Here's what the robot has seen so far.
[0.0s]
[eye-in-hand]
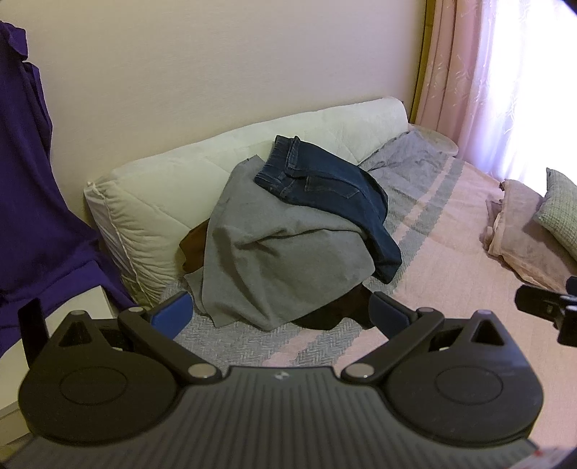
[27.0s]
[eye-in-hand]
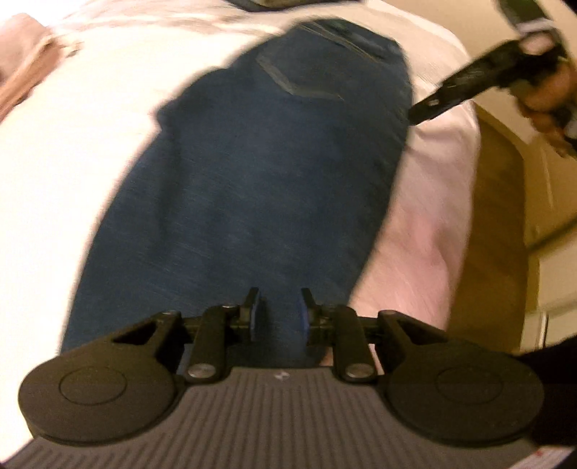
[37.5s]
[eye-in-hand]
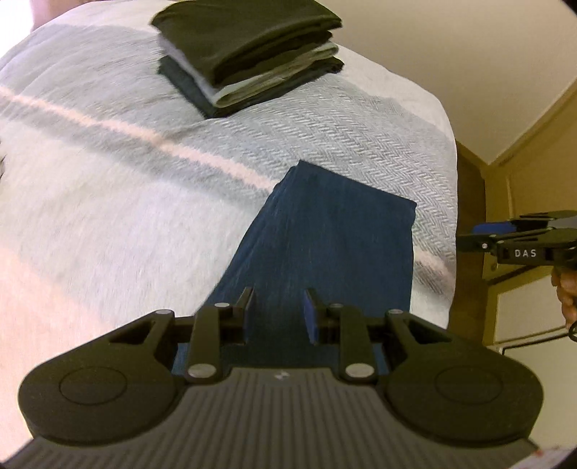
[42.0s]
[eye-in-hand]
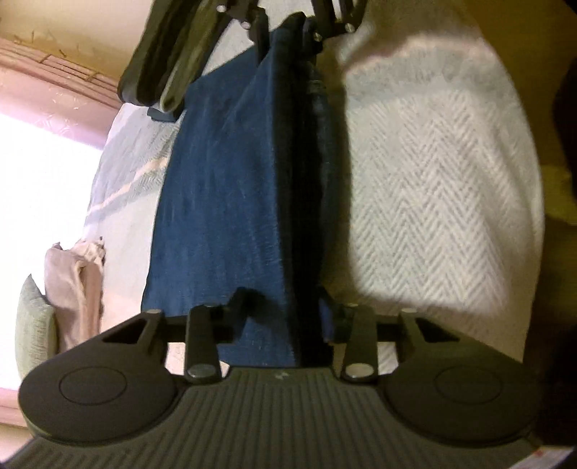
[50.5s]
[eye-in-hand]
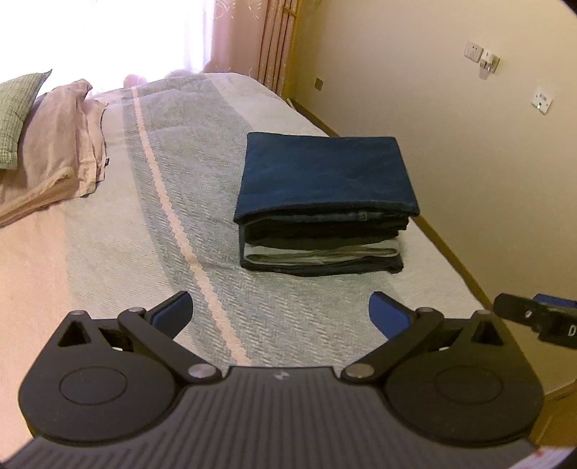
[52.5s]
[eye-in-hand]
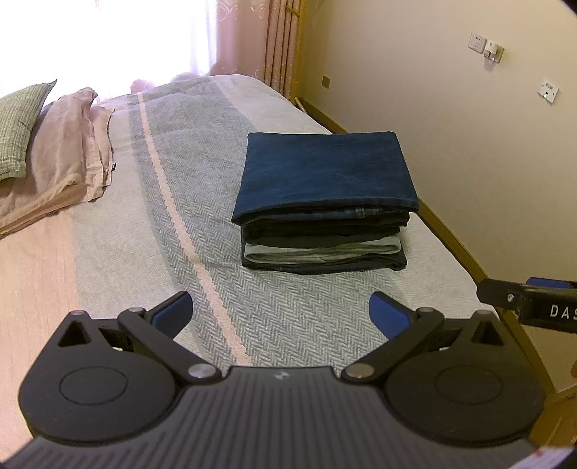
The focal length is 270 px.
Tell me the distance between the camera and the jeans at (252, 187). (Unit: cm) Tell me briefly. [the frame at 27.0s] Somewhere near 22.2 centimetres.
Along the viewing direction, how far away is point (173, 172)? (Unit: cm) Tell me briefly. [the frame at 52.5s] The camera is 64.6 centimetres from point (173, 172).
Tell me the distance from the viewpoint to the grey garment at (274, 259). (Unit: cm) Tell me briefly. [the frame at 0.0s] It's roughly 55.4 centimetres from the lens.
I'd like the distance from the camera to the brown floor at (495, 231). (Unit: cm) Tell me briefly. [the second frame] Approximately 105.5 centimetres.
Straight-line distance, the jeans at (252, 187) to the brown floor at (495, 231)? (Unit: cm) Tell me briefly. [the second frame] Around 135.4 centimetres.
